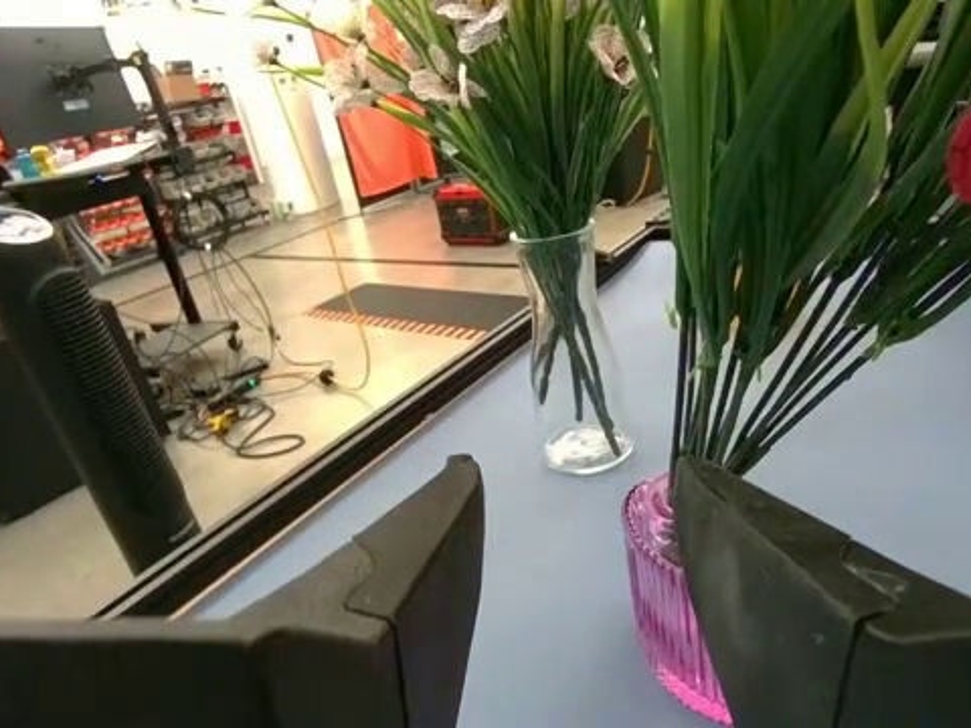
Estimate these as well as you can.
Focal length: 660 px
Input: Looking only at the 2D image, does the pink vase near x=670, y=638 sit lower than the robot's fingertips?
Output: yes
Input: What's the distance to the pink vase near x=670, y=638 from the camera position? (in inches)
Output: 9.1
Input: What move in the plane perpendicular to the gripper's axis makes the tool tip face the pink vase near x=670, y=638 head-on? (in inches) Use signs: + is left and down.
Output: -1.7, 4.5
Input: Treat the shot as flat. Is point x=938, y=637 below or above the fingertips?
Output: below
